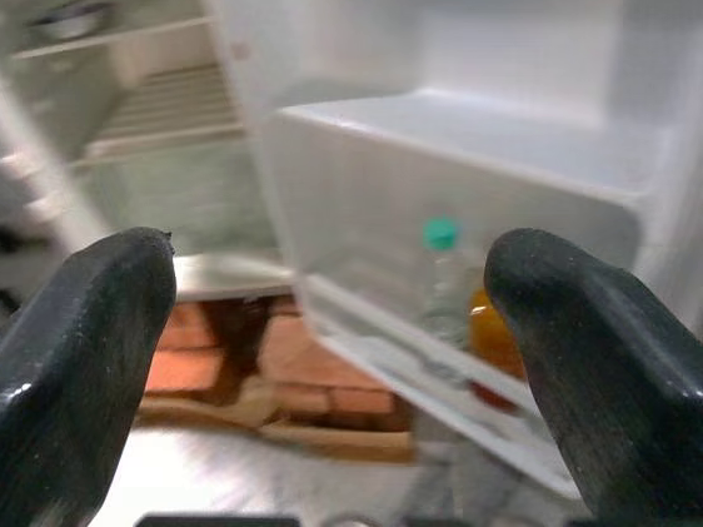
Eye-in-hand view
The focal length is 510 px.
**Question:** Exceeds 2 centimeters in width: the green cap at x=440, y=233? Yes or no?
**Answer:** Yes.

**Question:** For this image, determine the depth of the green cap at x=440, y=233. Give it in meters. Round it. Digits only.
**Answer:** 0.46

